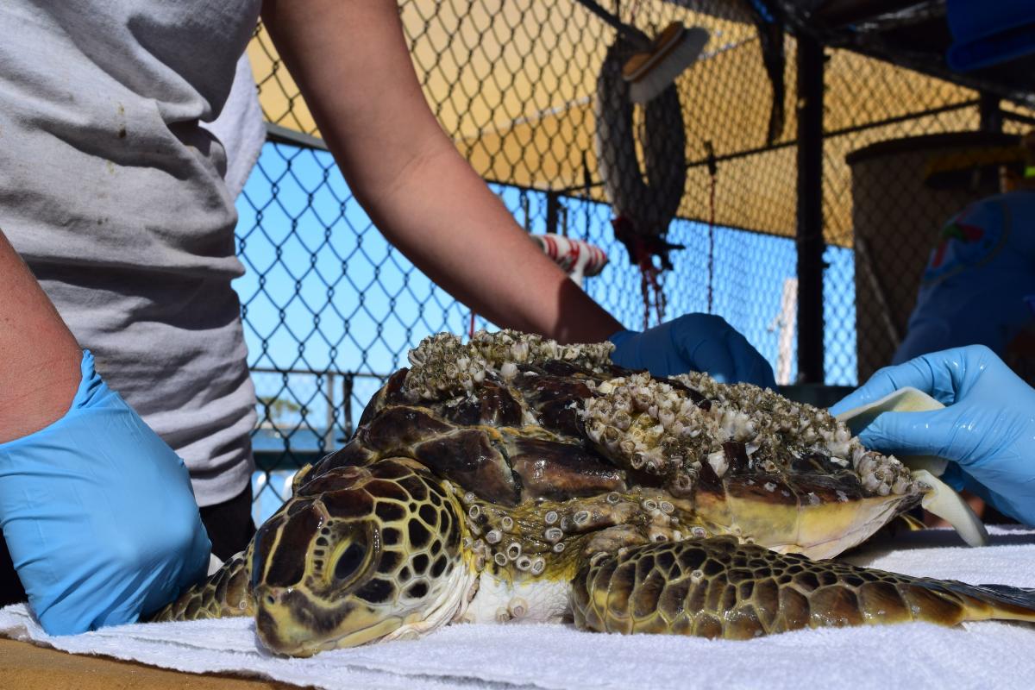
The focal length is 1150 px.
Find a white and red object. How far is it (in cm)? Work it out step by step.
Position in the image: (573, 254)
Endpoints: (529, 236), (602, 269)
Size in the image = √((602 - 529)² + (269 - 236)²) = 80 px
Physical size ≈ 13.1 cm
Distance from the camera = focal length × physical size / size in the image = 1150 × 13.1 / 80 = 188.3 cm
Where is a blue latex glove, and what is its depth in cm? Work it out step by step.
Position in the image: (693, 351)
Endpoints: (607, 338), (771, 367)
Size in the image = √((771 - 607)² + (367 - 338)²) = 167 px
Physical size ≈ 14.9 cm
Distance from the camera = focal length × physical size / size in the image = 1150 × 14.9 / 167 = 102.6 cm
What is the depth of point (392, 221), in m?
1.051
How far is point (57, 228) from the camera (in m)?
0.784
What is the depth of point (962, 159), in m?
2.513
